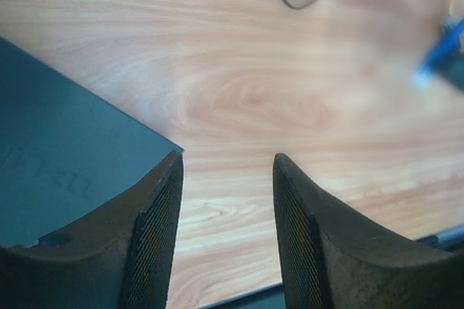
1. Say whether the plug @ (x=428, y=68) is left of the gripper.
No.
